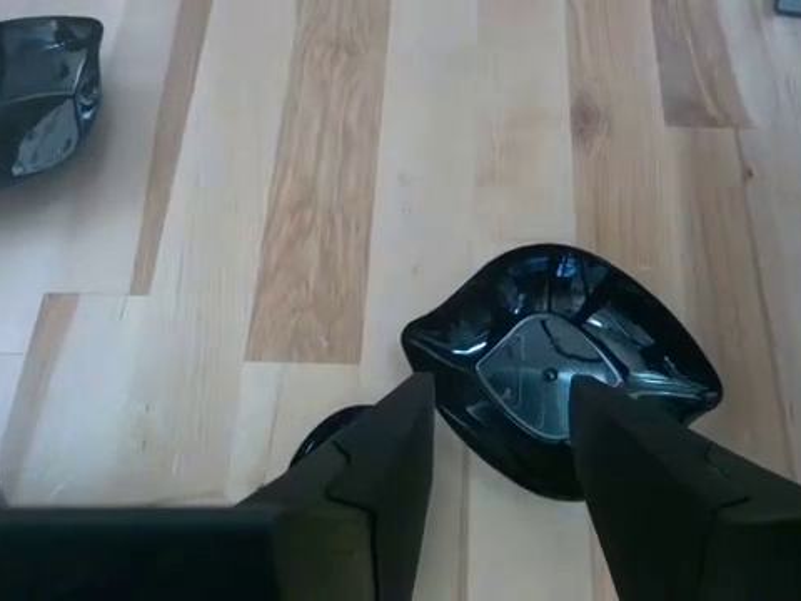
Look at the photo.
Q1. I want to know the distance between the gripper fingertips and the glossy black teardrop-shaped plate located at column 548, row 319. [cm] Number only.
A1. 8.2

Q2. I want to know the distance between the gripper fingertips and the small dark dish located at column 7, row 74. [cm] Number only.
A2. 27.5

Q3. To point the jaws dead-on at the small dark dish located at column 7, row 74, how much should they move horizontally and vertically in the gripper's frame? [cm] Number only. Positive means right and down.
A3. [-21.0, -6.6]

